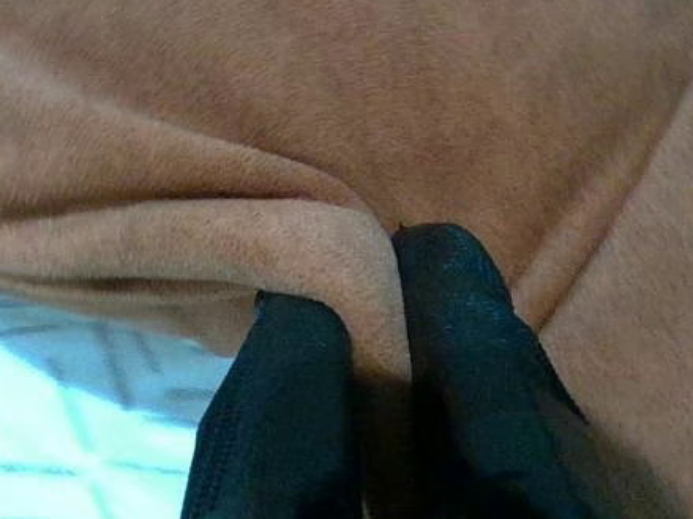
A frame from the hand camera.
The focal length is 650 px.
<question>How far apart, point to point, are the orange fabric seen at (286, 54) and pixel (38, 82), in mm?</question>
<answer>Somewhere around 33 millimeters.</answer>
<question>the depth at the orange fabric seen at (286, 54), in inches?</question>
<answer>Roughly 3.4 inches from the viewpoint.</answer>
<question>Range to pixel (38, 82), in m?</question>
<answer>Roughly 0.080 meters from the viewpoint.</answer>
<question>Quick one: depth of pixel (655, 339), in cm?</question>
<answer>9.3 centimeters.</answer>
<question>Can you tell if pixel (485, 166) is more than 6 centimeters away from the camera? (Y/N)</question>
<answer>Y</answer>
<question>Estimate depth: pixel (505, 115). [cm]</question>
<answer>I'd say 9.8 centimeters.</answer>
